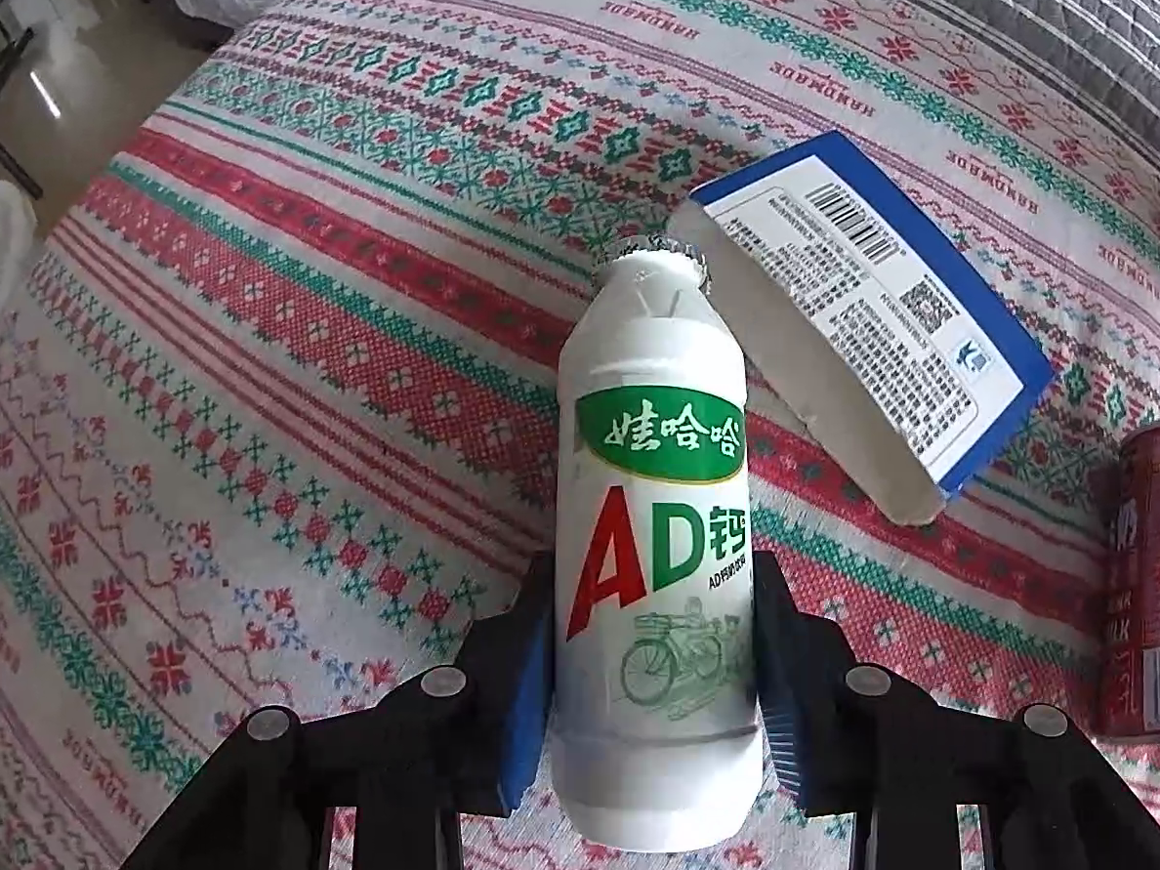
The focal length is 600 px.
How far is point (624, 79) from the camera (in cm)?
17.9
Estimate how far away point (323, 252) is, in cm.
14.7
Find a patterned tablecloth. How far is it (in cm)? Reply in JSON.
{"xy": [261, 413], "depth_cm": 12.9}
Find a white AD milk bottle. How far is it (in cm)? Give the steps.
Position in the image: (652, 511)
Opposite edges: (555, 547), (751, 547)
Size in the image = 751 − 555 = 196 px
Actual size ≈ 3.3 cm
Distance from the camera = focal length × actual size / size in the image = 600 × 3.3 / 196 = 10.1 cm
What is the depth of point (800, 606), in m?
0.128
